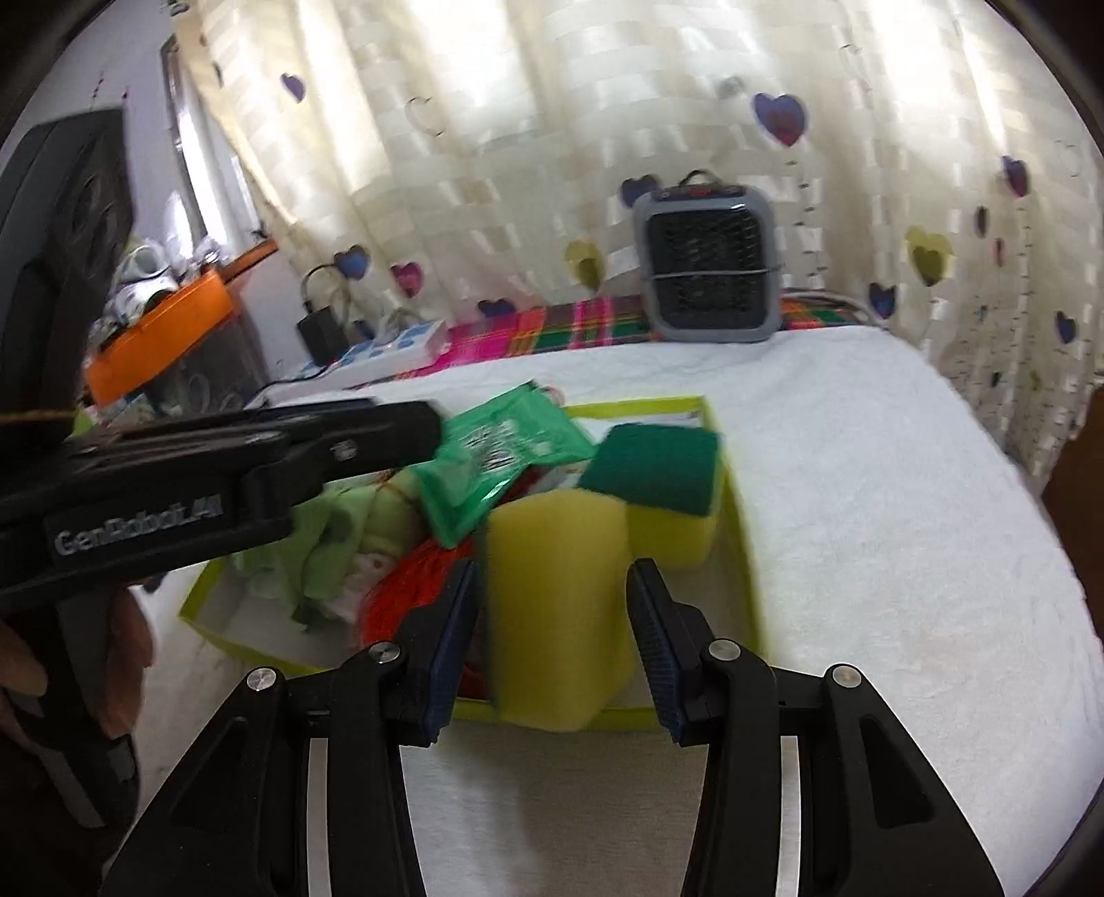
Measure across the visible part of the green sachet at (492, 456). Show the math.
Real size ≈ 7.6 cm
Opposite edges: (421, 502), (564, 410)
Apparent size = √((564 − 421)² + (502 − 410)²) = 170 px
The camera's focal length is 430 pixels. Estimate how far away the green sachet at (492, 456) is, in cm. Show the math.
Distance = focal length × real size / apparent size = 430 × 7.6 / 170 = 19.2 cm
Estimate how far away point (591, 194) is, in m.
0.375
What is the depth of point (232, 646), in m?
0.143
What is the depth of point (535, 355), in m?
0.371
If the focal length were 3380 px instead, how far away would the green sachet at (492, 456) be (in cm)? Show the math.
Distance = focal length × real size / apparent size = 3380 × 7.6 / 170 = 151.1 cm
